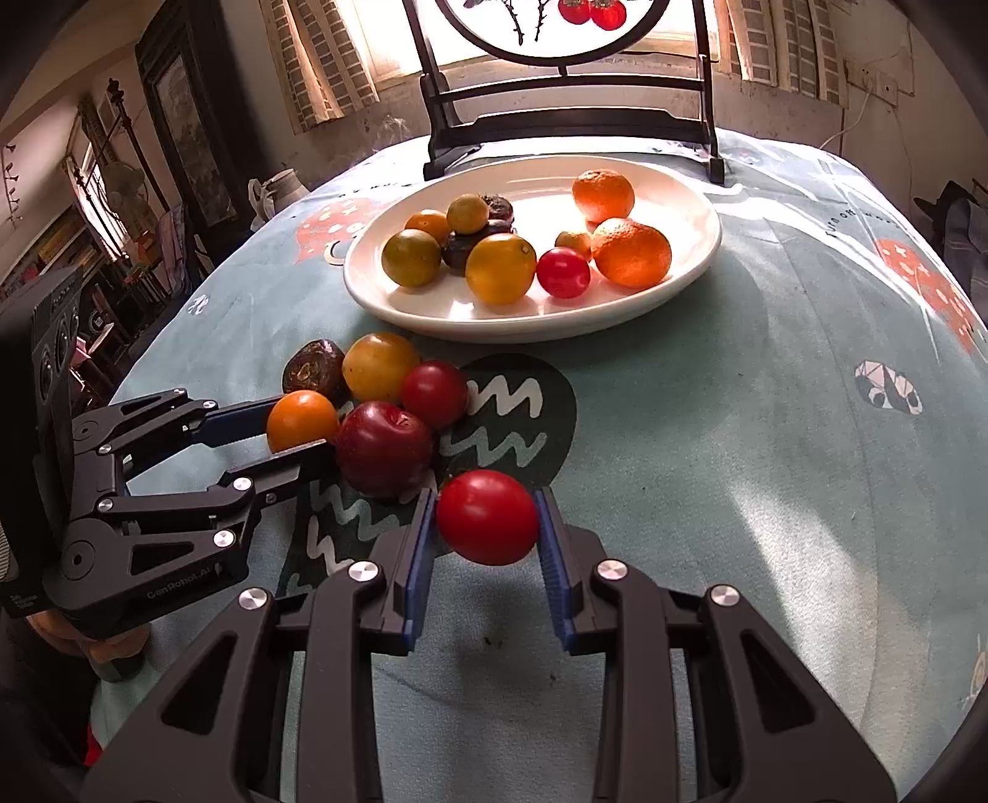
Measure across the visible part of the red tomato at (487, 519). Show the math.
Real size ≈ 2.9 cm
Endpoints: (487, 469), (487, 566)
Size in pixels = 566 − 469 = 97 px
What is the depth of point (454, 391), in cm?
16.3
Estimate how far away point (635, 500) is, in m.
0.130
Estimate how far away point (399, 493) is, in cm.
15.7
